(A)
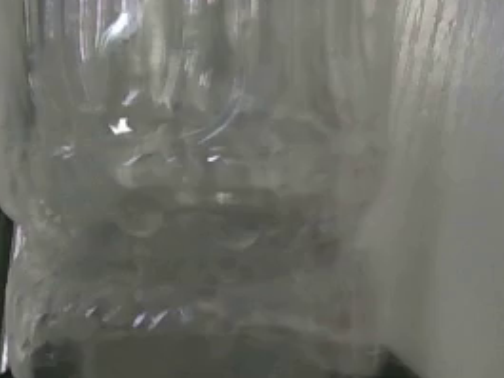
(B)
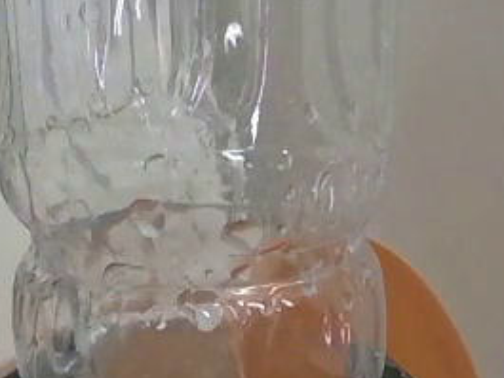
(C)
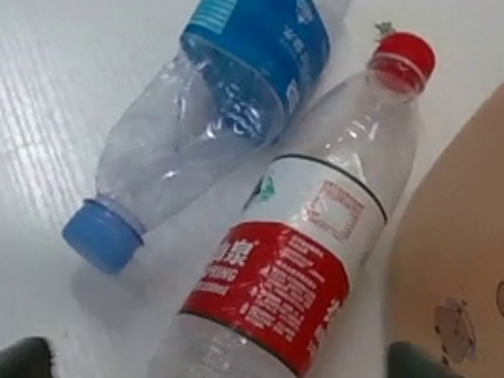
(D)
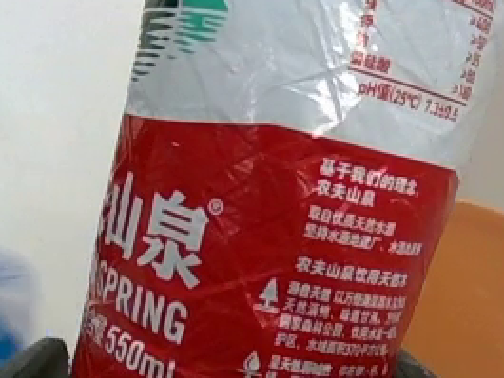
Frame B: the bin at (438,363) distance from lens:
40.5 cm
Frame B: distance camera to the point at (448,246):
63.0 cm
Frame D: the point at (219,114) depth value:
10.6 cm
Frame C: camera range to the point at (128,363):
34.5 cm
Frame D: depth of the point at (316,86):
10.4 cm
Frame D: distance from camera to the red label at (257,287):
10.6 cm
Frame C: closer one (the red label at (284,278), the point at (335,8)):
the red label at (284,278)
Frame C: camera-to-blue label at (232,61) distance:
35.4 cm
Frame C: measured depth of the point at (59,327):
34.5 cm
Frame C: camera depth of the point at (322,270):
31.9 cm
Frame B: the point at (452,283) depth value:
63.4 cm
